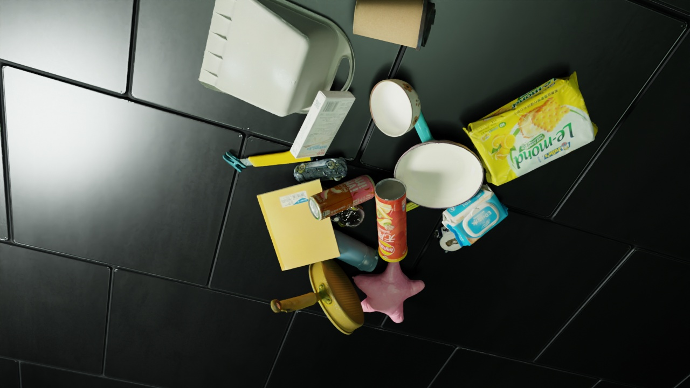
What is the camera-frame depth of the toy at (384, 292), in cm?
129.0
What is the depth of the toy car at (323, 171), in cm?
110.0
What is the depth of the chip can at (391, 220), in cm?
114.3
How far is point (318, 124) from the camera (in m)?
0.999
